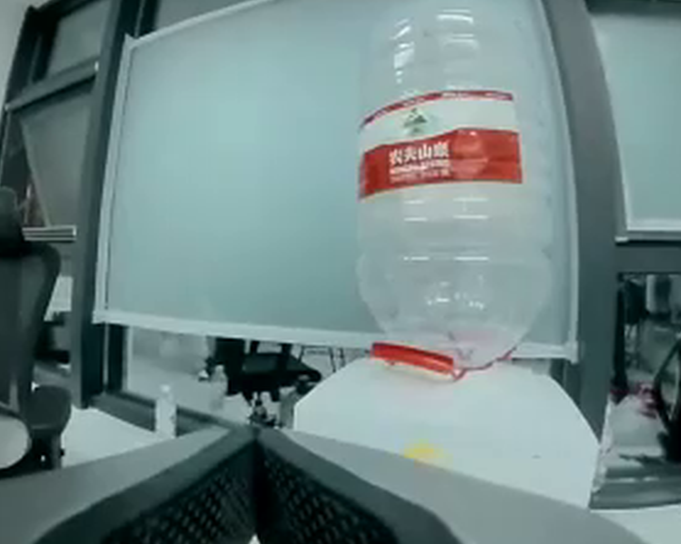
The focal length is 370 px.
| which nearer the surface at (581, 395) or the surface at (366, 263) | the surface at (366, 263) |
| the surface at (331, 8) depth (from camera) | 108.1 cm |
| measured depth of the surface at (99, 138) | 120.3 cm |
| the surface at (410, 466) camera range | 8.6 cm |
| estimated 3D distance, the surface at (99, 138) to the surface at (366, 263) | 133.3 cm |
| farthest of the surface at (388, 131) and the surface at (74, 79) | the surface at (74, 79) |
